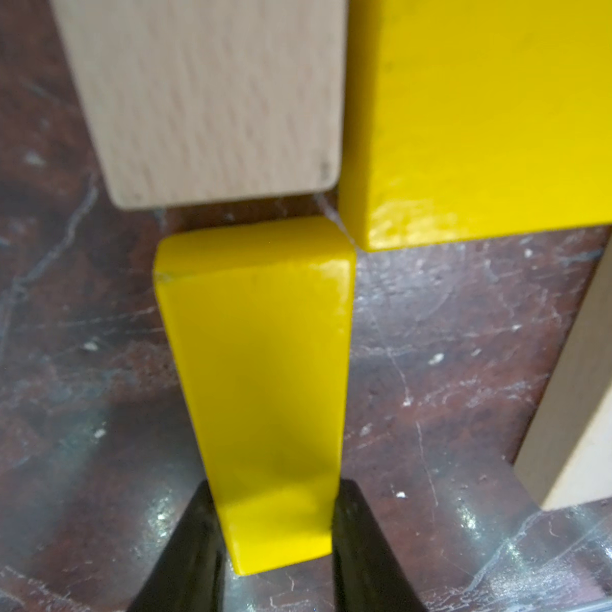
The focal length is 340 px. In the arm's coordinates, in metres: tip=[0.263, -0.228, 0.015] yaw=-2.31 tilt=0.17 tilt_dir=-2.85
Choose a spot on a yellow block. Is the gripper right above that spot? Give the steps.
Yellow block: pixel (252, 285)
Where the gripper would land: (280, 498)
Error right in the picture ≈ -0.005 m
Error up in the picture ≈ 0.067 m
Picture right, in the arm's axes = (cos(yaw), sin(yaw)) = (cos(-2.31), sin(-2.31)) = (-0.674, -0.739)
Picture up, in the arm's axes = (-sin(yaw), cos(yaw)) = (0.739, -0.674)
Move = error right * picture right + error up * picture up = -0.005 * (-0.674, -0.739) + 0.067 * (0.739, -0.674) = (0.053, -0.041) m
Target = tip + move = (0.263, -0.228) + (0.053, -0.041) = (0.316, -0.269) m
Length of the move = sqrt(0.053^2 + (-0.041)^2) = 0.067 m
Lined up (within 0.02 m)? 0.067 >= 0.02, so no
